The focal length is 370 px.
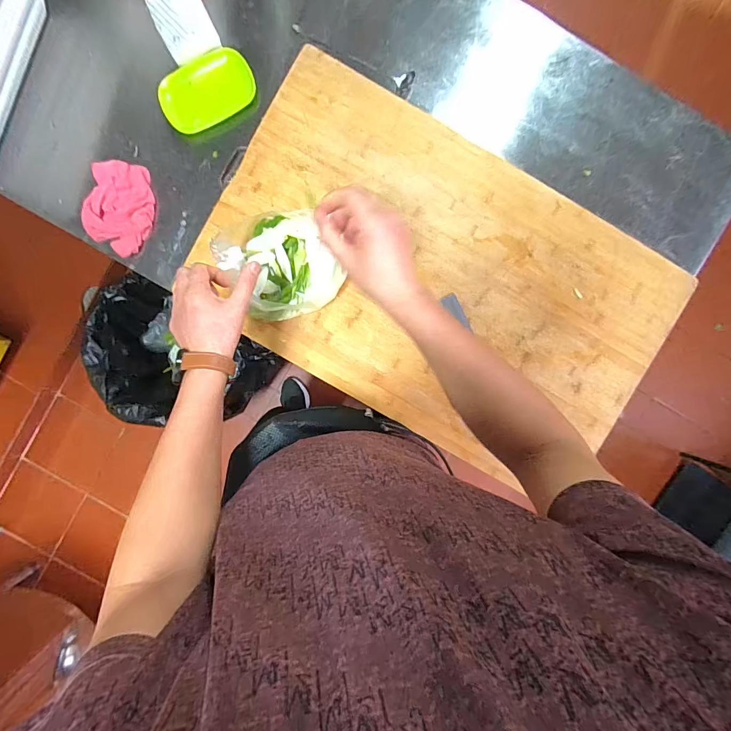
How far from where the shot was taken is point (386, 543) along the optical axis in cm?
28.2

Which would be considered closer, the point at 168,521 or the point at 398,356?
the point at 168,521

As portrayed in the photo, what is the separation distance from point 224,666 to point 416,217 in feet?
2.221

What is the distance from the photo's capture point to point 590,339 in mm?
710

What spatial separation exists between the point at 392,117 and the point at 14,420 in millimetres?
1723

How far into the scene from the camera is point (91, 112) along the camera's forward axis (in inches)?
30.37

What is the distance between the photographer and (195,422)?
42.0 centimetres

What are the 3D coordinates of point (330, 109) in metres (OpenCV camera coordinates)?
(-0.064, -0.469, 0.682)

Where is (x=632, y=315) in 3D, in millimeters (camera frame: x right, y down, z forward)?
(507, -95, 710)

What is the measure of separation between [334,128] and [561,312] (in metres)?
0.543

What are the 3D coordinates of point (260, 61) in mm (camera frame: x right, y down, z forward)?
(-203, -585, 718)

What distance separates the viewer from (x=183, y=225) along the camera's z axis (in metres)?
0.709

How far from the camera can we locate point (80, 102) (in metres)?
0.752

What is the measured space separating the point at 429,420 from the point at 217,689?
1.827ft

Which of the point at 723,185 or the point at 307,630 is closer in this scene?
the point at 307,630

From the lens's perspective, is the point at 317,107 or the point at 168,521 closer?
the point at 168,521

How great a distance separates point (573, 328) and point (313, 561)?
64.4 cm

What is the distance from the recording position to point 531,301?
70.5cm

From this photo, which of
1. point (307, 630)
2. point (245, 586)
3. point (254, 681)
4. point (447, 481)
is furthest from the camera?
point (447, 481)

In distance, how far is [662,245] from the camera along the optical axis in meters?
0.735

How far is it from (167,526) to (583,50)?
1030 mm

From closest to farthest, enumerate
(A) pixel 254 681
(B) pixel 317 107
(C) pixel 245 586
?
(A) pixel 254 681 → (C) pixel 245 586 → (B) pixel 317 107

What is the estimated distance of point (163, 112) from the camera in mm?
687
